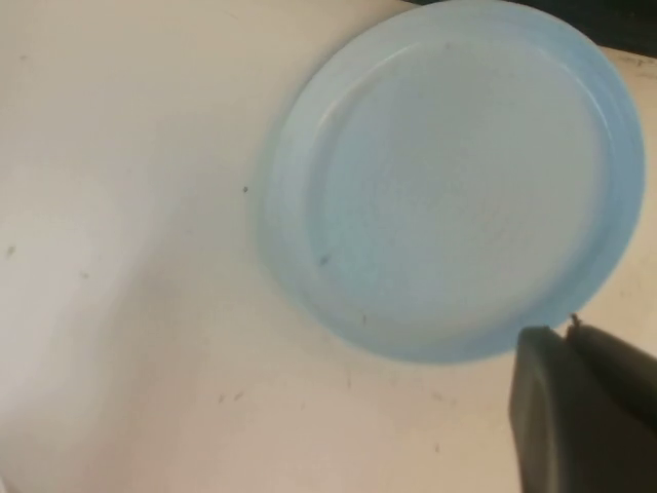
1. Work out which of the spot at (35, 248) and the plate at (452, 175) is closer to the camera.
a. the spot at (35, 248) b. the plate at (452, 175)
b.
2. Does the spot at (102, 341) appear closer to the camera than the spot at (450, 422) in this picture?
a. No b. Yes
a.
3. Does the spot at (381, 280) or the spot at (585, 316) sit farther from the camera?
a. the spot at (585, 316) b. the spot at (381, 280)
b.
